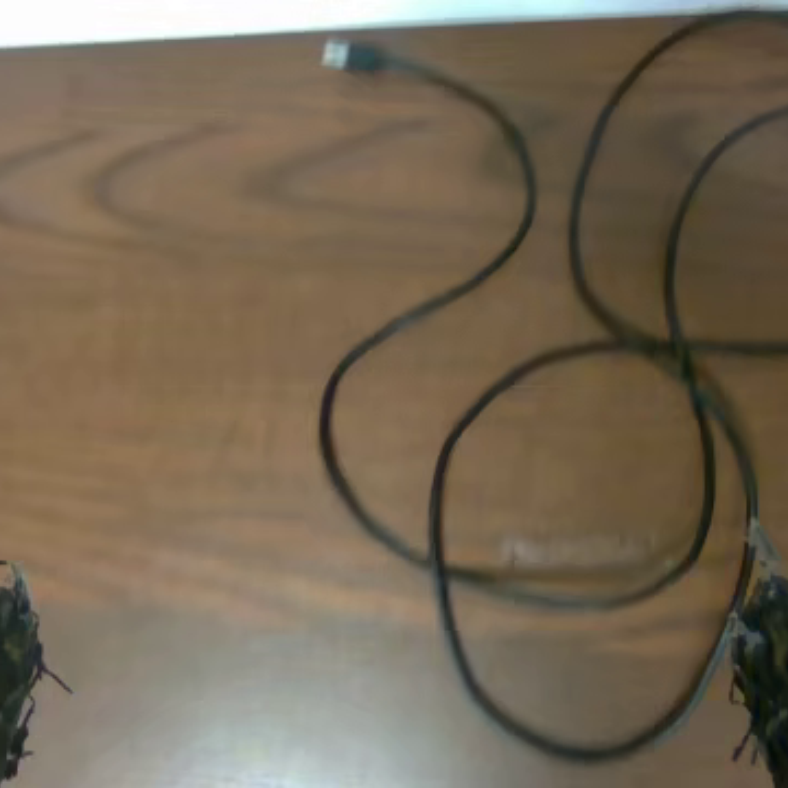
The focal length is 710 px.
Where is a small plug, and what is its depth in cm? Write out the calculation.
Location: (346, 55)
Edges: (322, 55), (386, 55)
Apparent size = 386 - 322 = 64 px
Real size ≈ 3.8 cm
Distance = focal length · real size / apparent size = 710 · 3.8 / 64 = 42.2 cm
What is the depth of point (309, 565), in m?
0.374
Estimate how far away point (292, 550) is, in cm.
37.7
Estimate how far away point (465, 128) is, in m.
0.412
